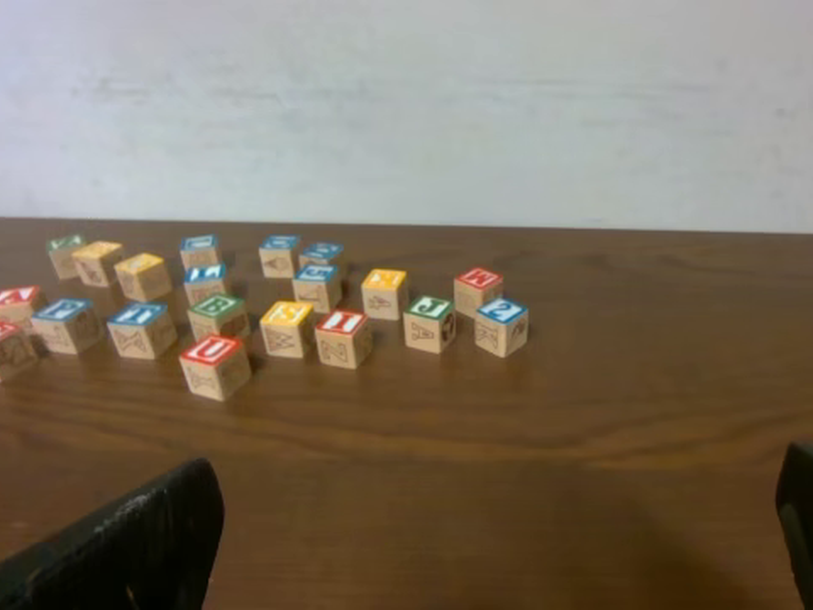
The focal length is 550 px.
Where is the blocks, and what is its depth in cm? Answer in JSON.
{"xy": [214, 360], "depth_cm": 35.6}
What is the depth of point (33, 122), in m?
0.586
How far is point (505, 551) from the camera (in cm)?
27.2
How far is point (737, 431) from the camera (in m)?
0.345
